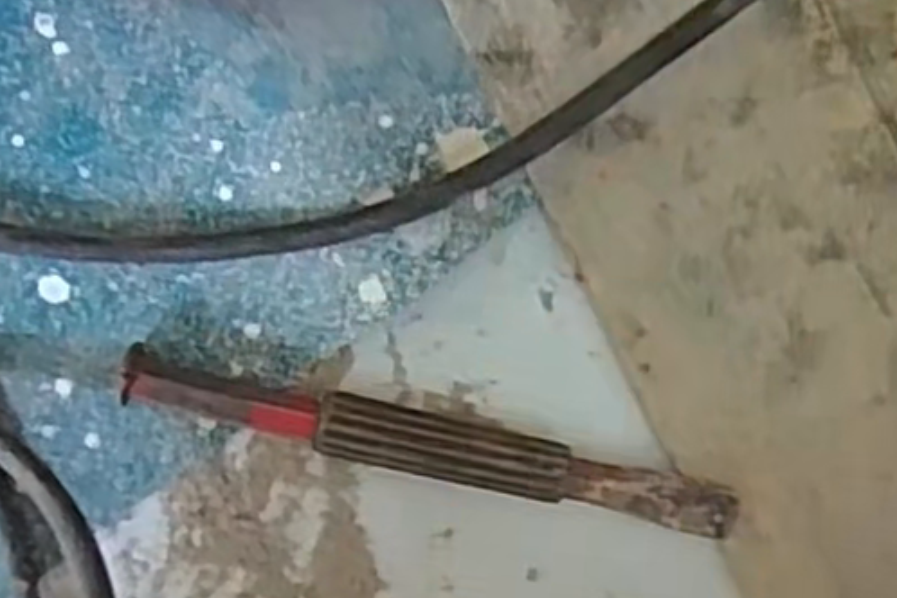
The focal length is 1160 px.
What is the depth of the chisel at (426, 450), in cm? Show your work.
Edge pixels: (120, 373), (737, 512)
Actual size: about 21.2 cm
Size in the image = sqrt((737 - 120)^2 + (512 - 373)^2) = 632 px
Depth = focal length * actual size / size in the image = 1160 * 21.2 / 632 = 38.9 cm
